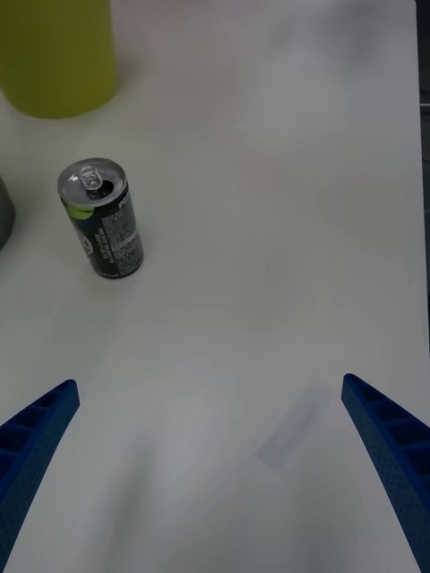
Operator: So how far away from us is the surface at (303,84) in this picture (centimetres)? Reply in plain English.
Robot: Seen from the camera, the surface at (303,84) lies at a depth of 51.4cm.
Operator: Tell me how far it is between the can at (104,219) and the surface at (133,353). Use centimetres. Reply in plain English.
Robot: Measured point to point, the can at (104,219) and the surface at (133,353) are 11.6cm apart.
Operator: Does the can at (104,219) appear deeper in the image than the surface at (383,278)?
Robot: No
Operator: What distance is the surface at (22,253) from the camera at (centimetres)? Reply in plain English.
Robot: The camera sees the surface at (22,253) at a depth of 35.4cm.
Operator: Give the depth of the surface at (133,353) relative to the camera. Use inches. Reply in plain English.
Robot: The surface at (133,353) lies at roughly 12.1in from the camera.
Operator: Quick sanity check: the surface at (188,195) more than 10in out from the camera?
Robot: Yes
